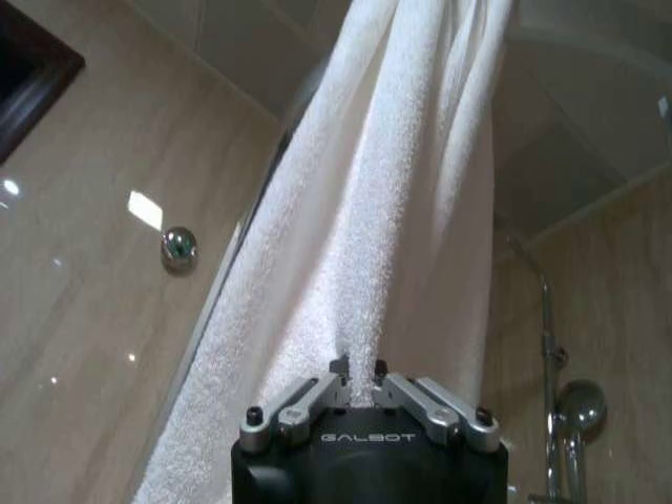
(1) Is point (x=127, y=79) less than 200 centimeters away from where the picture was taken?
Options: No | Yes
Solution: Yes
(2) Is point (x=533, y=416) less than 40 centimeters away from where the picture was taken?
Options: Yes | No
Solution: No
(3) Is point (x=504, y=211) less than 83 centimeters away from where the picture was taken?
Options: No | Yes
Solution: No
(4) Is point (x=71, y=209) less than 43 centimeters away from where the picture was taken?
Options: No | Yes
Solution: No
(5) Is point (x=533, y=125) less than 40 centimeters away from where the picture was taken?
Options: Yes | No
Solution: No
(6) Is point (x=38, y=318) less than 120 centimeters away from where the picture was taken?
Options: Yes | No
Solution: Yes
